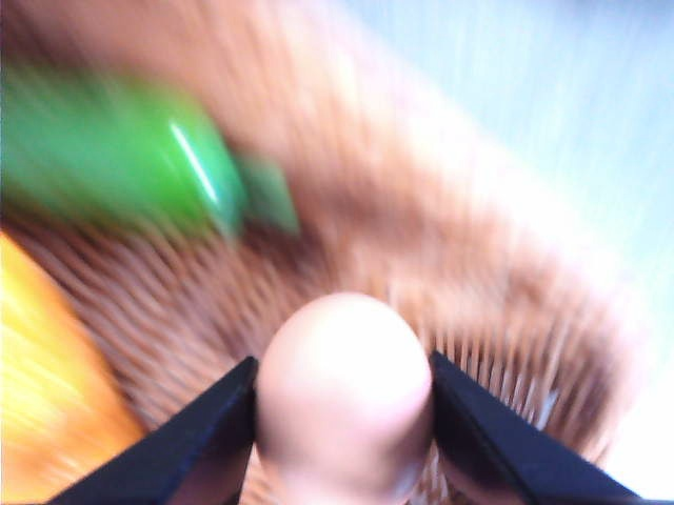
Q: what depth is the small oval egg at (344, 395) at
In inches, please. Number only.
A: 3.9
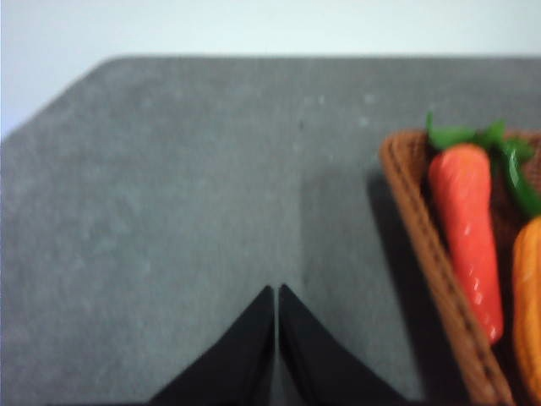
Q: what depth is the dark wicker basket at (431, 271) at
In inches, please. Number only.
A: 7.6
